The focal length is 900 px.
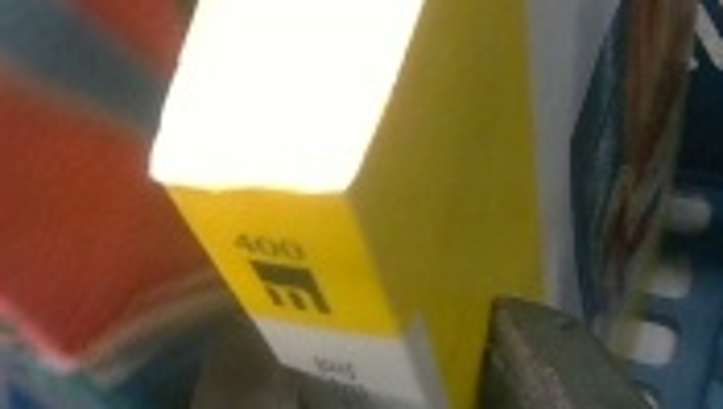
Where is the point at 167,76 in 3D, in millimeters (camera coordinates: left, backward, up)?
(14, -64, 9)

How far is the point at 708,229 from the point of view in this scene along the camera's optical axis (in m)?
0.291

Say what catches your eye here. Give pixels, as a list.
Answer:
- yellow book (369,142)

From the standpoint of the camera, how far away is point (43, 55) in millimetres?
64

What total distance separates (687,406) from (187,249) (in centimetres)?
22.6

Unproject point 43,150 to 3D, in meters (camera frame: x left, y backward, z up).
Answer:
(0.024, -0.066, 0.004)

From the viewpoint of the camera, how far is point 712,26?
25.2 centimetres

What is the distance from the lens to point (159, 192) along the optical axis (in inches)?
2.69

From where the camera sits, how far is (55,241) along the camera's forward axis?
0.070 meters

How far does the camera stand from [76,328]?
75mm

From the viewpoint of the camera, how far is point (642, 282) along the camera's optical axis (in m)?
0.259

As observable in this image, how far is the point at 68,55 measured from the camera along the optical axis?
66mm
